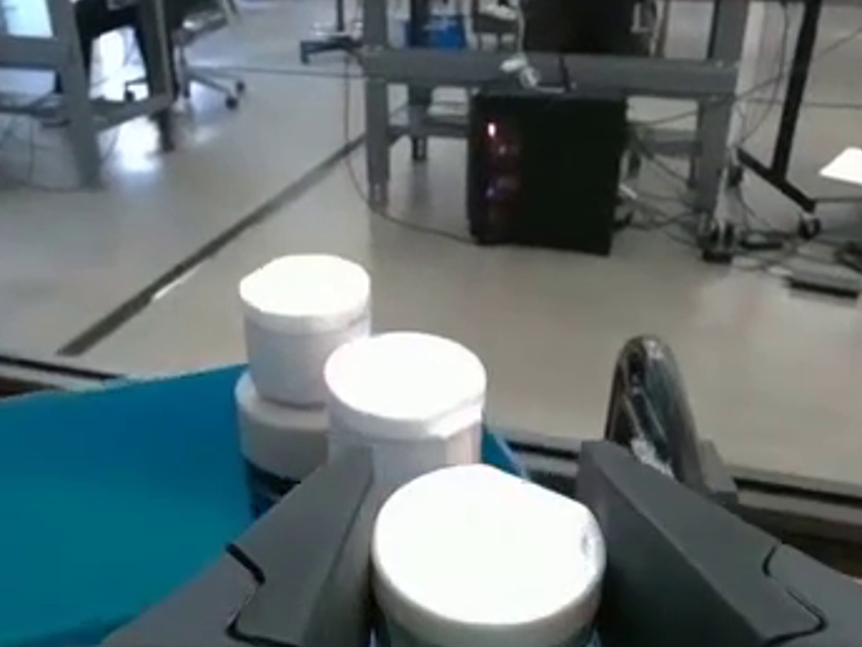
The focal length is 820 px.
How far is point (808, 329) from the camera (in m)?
2.131
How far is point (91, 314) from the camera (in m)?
2.219
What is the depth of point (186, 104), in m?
4.193
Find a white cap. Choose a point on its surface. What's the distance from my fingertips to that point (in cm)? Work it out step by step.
Where the fingertips would meet: at (495, 486), depth ≈ 10.9 cm
White cap: at (484, 542), depth ≈ 9.0 cm
Forward = object depth - fingertip depth = 9.0 - 10.9 = -1.9 cm
Right of the fingertips ≈ -0.3 cm
Down from the fingertips ≈ 0.3 cm
Straight-line distance = sqrt(forward^2 + right^2 + down^2) = sqrt((-1.9)^2 + (-0.3)^2 + 0.3^2) = 1.9 cm
